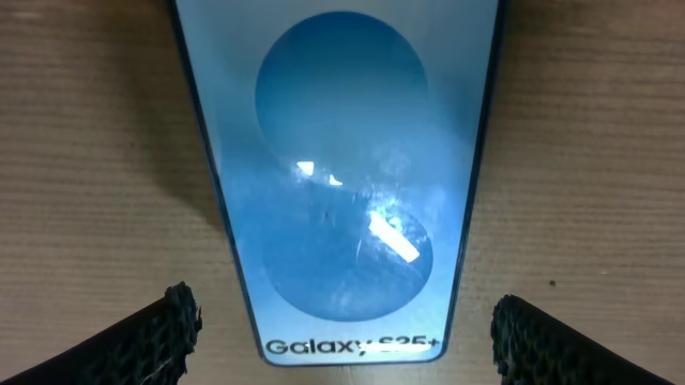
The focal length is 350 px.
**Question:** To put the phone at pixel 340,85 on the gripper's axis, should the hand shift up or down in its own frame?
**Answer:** Up.

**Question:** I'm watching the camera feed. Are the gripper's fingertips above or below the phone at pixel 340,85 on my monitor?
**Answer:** Below.

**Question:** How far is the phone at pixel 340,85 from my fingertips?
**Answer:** ~2.4 inches.

